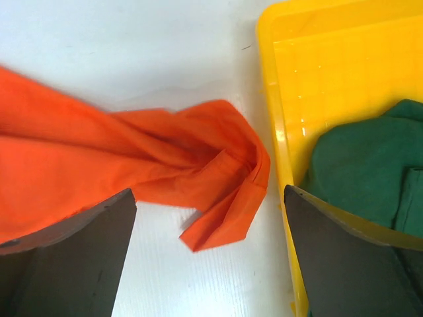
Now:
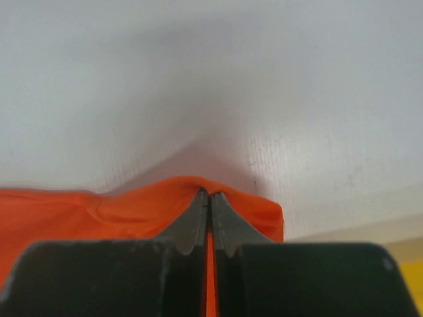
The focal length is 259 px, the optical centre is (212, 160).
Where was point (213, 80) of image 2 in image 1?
out of view
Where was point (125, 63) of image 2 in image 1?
out of view
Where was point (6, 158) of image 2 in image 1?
out of view
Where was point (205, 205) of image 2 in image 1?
on the gripper
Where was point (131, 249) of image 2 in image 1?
on the gripper
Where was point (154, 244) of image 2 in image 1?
on the gripper
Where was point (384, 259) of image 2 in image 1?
on the gripper
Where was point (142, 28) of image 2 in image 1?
out of view
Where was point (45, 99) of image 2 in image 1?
out of view
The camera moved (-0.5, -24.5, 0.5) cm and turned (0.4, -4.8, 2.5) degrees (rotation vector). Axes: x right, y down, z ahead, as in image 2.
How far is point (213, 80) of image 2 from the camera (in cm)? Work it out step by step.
Match in image 1: out of view, so can't triangulate
Depth ~ 27.1 cm
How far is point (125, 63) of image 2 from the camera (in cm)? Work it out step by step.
Match in image 1: out of view, so can't triangulate
Depth ~ 27.2 cm
